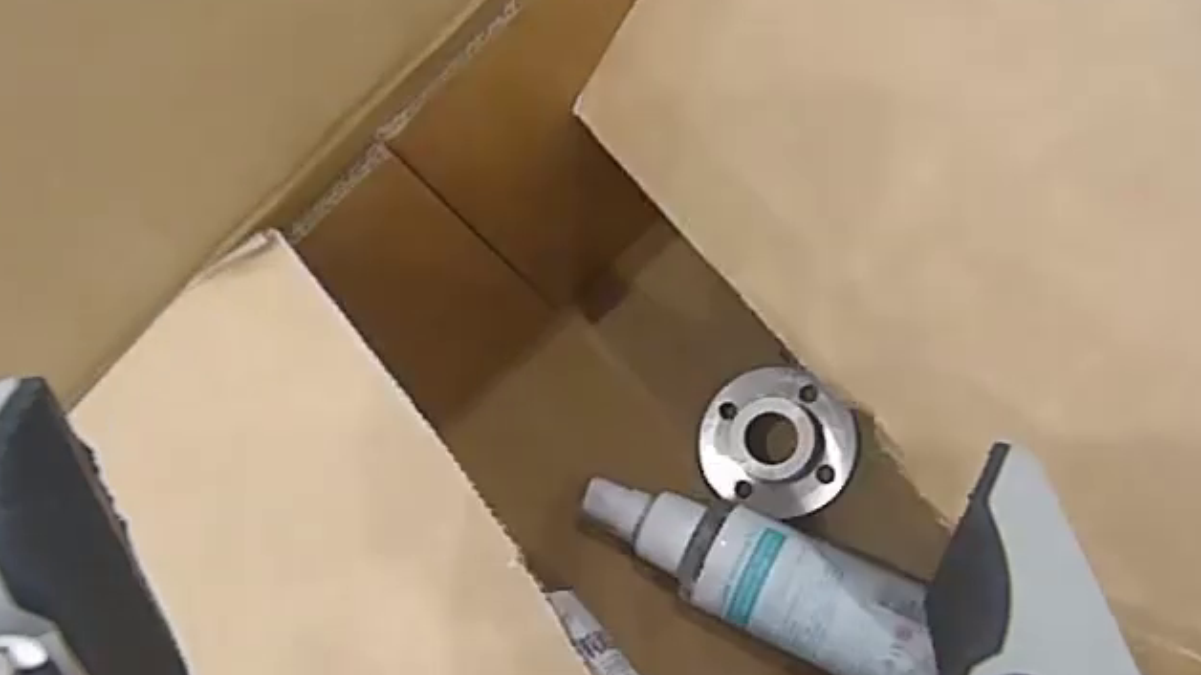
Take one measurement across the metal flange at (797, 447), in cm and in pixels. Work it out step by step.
Actual size ~ 5.4 cm
Opposite edges: (702, 414), (855, 467)
Apparent size = sqrt((855 - 702)**2 + (467 - 414)**2) = 162 px
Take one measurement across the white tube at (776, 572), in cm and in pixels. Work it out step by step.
Actual size ~ 3.8 cm
Opposite edges: (745, 633), (799, 529)
Apparent size = sqrt((799 - 745)**2 + (633 - 529)**2) = 117 px
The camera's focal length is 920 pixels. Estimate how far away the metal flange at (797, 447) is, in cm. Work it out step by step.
Depth = focal length * actual size / apparent size = 920 * 5.4 / 162 = 30.7 cm
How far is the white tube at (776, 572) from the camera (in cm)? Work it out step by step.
Depth = focal length * actual size / apparent size = 920 * 3.8 / 117 = 29.9 cm
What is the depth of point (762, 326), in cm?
34.4
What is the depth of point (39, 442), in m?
0.10
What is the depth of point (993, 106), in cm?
20.7
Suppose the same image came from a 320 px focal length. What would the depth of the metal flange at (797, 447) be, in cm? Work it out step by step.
Depth = focal length * actual size / apparent size = 320 * 5.4 / 162 = 10.7 cm
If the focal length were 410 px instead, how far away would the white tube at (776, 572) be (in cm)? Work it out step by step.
Depth = focal length * actual size / apparent size = 410 * 3.8 / 117 = 13.3 cm
